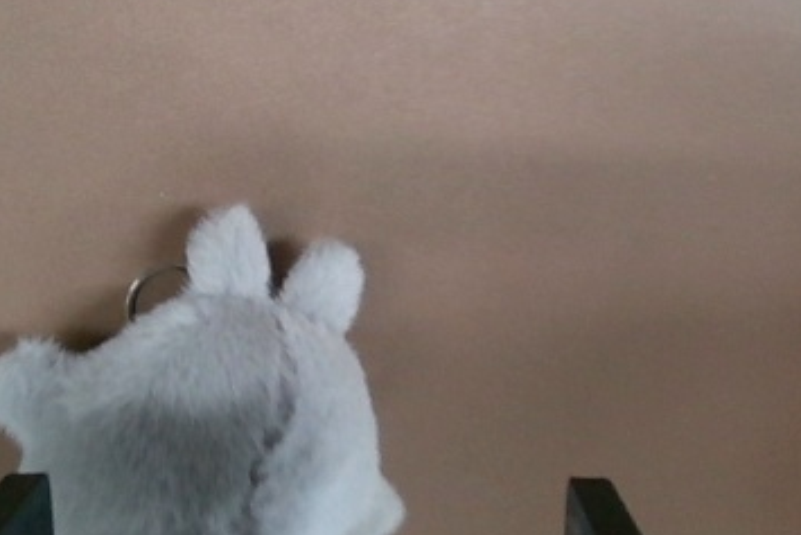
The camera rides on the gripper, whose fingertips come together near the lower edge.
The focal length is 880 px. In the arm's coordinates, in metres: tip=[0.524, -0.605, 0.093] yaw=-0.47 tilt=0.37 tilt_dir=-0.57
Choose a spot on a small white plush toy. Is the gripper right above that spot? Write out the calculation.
Small white plush toy: at (210, 470)
Going straight down, the gripper lands at: (257, 451)
Offset right in the image ≈ -0.011 m
Offset up in the image ≈ -0.003 m
Image right, in the arm's axes = (cos(yaw), sin(yaw)) = (cos(-0.47), sin(-0.47)) = (0.892, -0.453)
Image up, in the arm's axes = (-sin(yaw), cos(yaw)) = (0.453, 0.892)
Move = offset right * image right + offset up * image up = -0.011 * (0.892, -0.453) + (-0.003) * (0.453, 0.892) = (-0.011, 0.002) m
Goal = tip + move = (0.524, -0.605) + (-0.011, 0.002) = (0.513, -0.603) m
Length of the move = sqrt((-0.011)^2 + 0.002^2) = 0.011 m
Lined up (within 0.02 m)? 0.011 < 0.02, so yes
